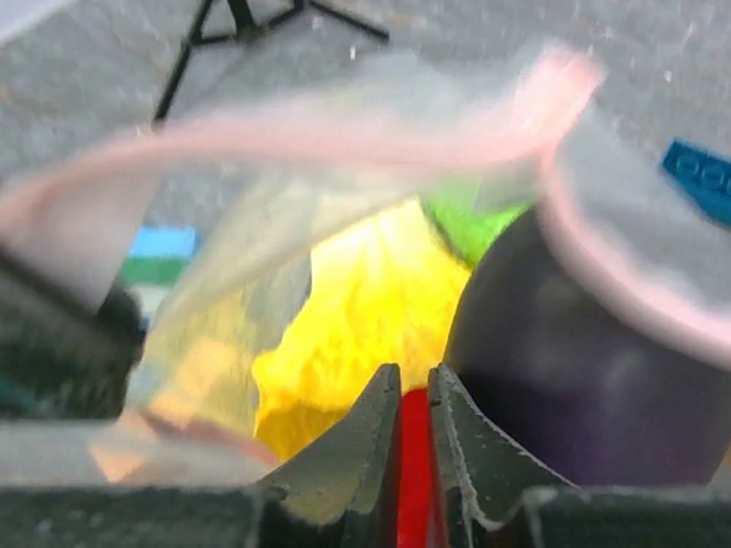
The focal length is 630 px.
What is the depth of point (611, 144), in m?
0.422
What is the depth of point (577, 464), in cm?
12.4
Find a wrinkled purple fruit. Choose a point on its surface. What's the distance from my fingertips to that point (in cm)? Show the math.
Where the fingertips would meet: pixel (415, 376), depth ≈ 15.0 cm
Wrinkled purple fruit: pixel (615, 405), depth ≈ 12.0 cm
Ahead = object depth - fingertip depth = 12.0 - 15.0 = -3.0 cm
Right of the fingertips ≈ 3.9 cm
Down from the fingertips ≈ 0.2 cm
Straight-line distance = sqrt(ahead^2 + right^2 + down^2) = sqrt((-3.0)^2 + 3.9^2 + 0.2^2) = 4.9 cm
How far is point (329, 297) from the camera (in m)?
0.240
